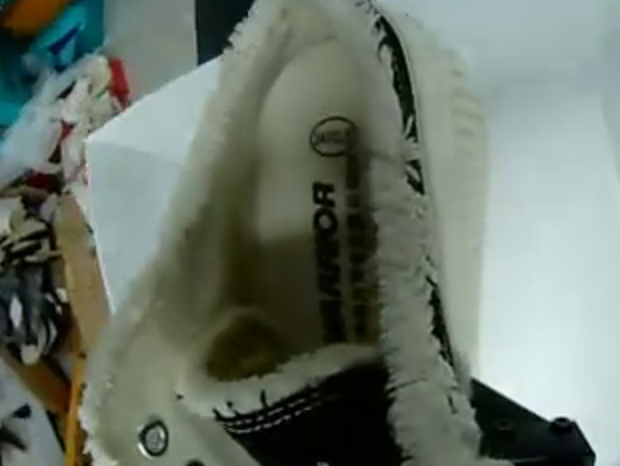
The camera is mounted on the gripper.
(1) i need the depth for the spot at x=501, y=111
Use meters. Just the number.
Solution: 0.25
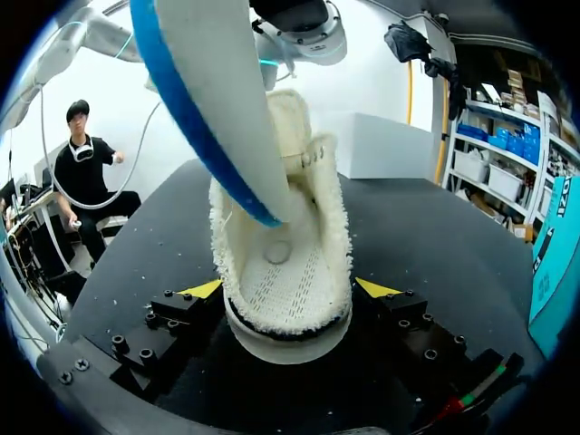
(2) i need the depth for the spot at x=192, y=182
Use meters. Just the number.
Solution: 0.36
